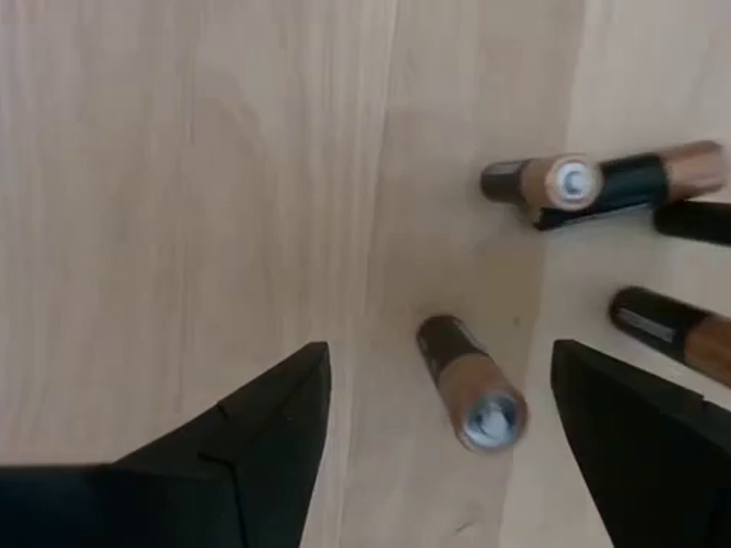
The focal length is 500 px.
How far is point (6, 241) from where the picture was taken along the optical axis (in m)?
0.117

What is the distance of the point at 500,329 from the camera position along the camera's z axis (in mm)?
124

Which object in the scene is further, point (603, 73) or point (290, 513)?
point (603, 73)

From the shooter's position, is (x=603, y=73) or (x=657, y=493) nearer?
(x=657, y=493)

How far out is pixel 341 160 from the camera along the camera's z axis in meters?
0.116

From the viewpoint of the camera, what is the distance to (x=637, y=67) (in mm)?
115

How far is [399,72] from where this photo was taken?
0.114 metres

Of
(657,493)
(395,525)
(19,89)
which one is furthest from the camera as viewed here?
(395,525)

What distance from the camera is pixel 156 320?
12.1cm

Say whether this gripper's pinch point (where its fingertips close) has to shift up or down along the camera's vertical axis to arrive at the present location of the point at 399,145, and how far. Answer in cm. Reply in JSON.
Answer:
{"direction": "up", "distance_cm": 5.0}

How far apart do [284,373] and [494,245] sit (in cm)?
6.2

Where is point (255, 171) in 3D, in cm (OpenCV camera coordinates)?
(-2.6, -2.4, 11.6)

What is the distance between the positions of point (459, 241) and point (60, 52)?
0.325 ft

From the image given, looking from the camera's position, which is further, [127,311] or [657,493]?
[127,311]

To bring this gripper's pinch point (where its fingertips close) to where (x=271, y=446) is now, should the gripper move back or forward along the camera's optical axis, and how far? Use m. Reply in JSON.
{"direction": "back", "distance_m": 0.040}

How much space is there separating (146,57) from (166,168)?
24mm

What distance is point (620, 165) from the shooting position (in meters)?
0.111

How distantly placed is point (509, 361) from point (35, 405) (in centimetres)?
11.9

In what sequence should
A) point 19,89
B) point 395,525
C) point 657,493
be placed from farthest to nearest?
1. point 395,525
2. point 19,89
3. point 657,493

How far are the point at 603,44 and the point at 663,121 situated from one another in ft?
0.079

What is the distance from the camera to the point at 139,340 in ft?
0.400

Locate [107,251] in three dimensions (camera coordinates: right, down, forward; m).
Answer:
(-0.060, -0.005, 0.118)

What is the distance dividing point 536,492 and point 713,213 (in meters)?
0.085

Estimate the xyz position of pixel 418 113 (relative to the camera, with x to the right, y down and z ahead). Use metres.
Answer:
(0.013, -0.038, 0.115)

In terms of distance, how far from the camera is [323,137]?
0.379 ft

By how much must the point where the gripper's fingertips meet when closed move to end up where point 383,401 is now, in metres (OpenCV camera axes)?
(-0.012, 0.014, 0.018)

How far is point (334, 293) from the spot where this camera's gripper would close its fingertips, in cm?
3.1
